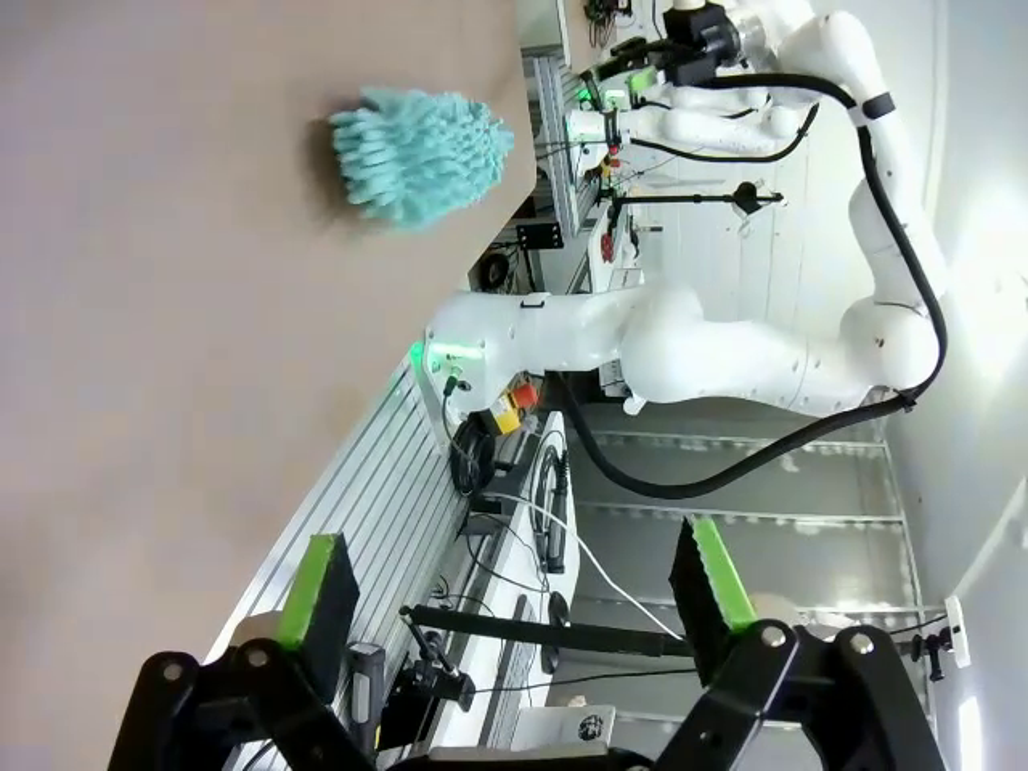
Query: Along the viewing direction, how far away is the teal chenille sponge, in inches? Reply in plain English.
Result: Depth: 16.1 inches.
